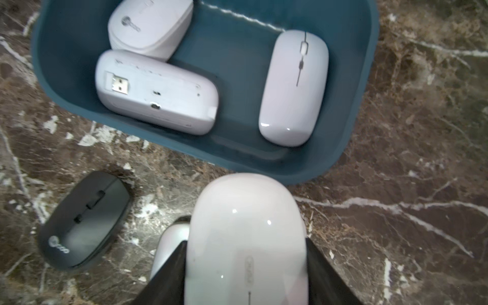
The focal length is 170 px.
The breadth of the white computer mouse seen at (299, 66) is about 2 inches.
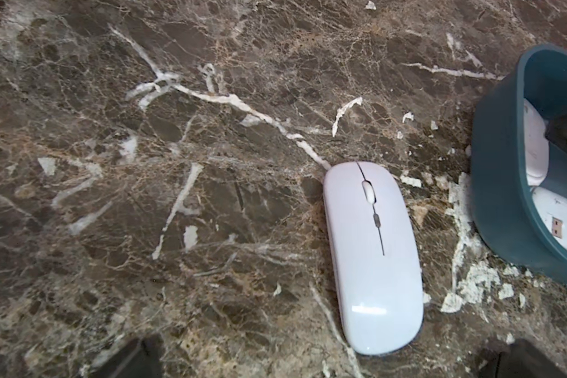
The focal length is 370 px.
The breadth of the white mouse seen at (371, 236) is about 2 inches.
